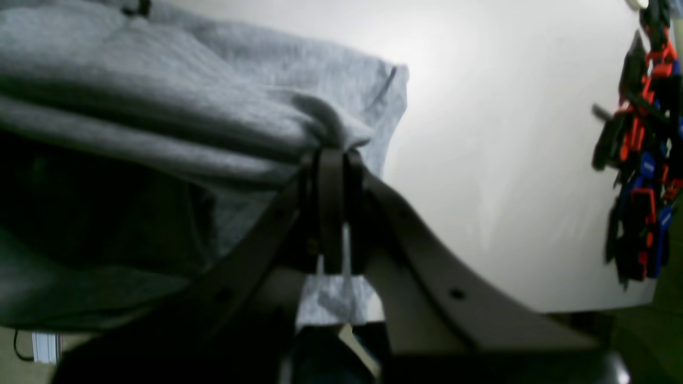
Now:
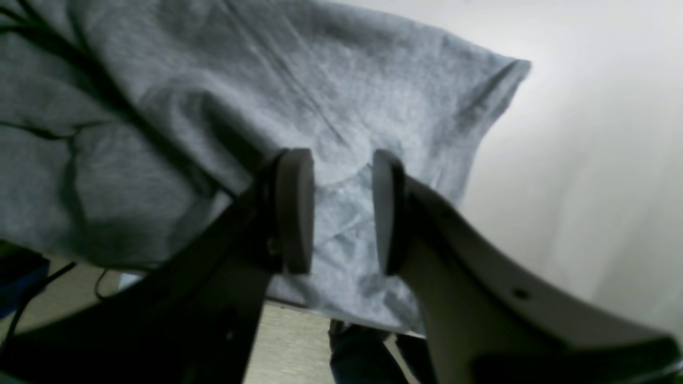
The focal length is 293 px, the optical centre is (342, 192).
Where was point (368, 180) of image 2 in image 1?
hidden
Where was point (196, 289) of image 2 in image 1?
on the gripper
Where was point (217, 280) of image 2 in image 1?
on the gripper
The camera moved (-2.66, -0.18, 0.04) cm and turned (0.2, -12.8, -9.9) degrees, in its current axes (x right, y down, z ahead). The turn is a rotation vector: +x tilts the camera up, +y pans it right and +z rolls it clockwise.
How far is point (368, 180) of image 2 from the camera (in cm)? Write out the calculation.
In image 1: hidden, so can't triangulate
Depth by eye: about 22.5 cm
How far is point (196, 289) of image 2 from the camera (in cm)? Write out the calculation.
In image 1: it moves with the camera, so can't triangulate
Depth by eye: about 5.8 cm
